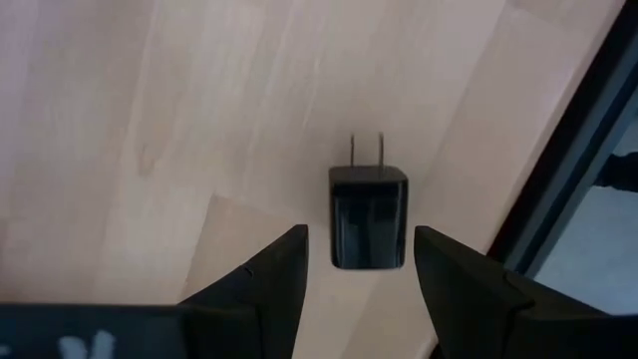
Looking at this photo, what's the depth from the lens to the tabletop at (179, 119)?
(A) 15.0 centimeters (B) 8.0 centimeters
A
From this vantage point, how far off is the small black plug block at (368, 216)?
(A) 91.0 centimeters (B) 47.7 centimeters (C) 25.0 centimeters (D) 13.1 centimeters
D
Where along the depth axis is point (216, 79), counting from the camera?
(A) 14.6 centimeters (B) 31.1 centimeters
A
